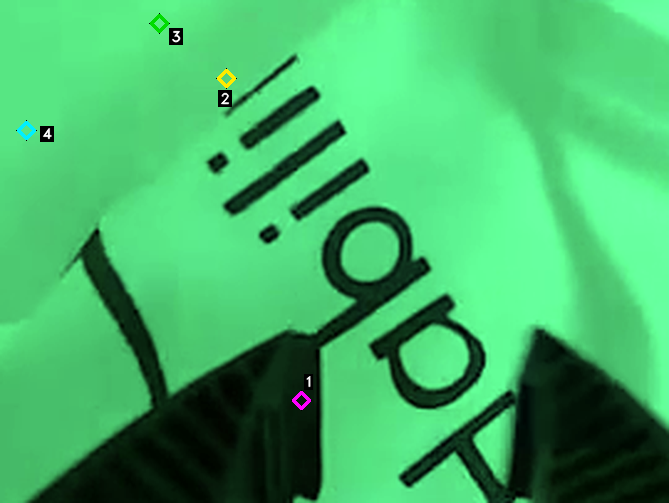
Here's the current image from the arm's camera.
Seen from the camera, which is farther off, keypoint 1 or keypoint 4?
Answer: Keypoint 4
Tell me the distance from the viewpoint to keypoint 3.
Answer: 18.2cm
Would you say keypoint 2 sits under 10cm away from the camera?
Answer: No
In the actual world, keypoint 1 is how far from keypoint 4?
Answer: 8.6cm
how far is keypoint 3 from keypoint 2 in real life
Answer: 1.4cm
